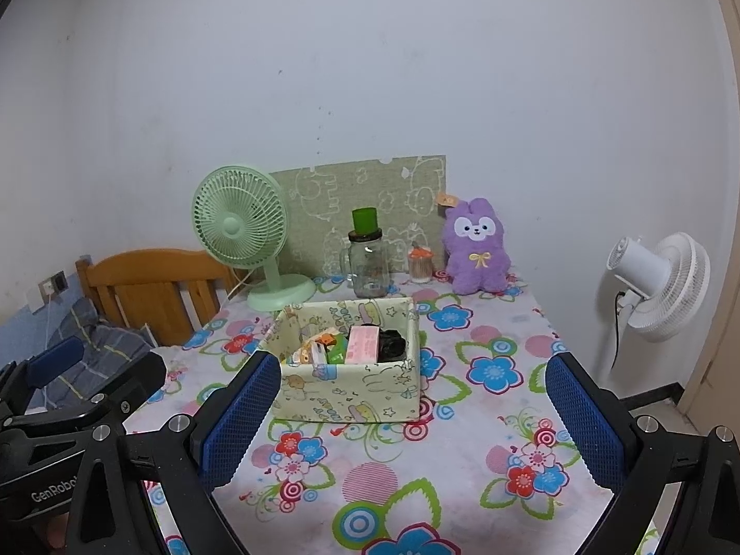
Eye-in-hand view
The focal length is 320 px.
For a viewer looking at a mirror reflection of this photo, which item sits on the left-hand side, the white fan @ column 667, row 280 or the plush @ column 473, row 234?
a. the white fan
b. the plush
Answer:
a
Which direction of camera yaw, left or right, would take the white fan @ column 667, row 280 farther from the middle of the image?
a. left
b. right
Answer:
a
